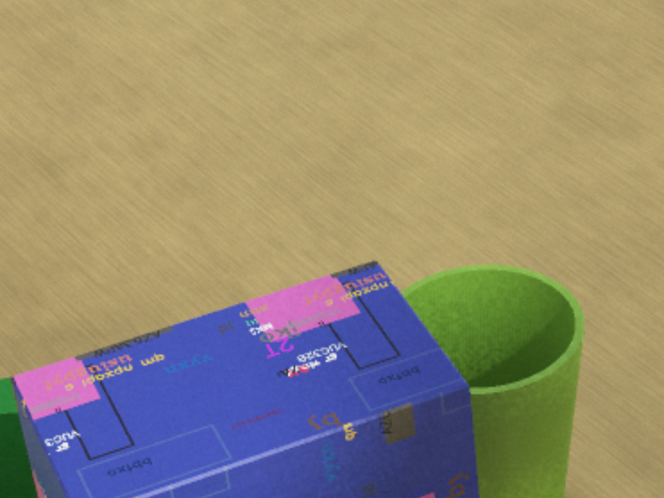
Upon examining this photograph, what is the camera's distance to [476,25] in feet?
3.513

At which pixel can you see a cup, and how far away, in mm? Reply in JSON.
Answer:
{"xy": [518, 418], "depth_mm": 740}

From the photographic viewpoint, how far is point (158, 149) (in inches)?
39.81

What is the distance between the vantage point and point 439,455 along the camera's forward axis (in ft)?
1.980

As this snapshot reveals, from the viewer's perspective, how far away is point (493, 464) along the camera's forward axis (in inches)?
29.68

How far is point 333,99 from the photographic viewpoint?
3.381 ft

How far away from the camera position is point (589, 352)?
865 millimetres
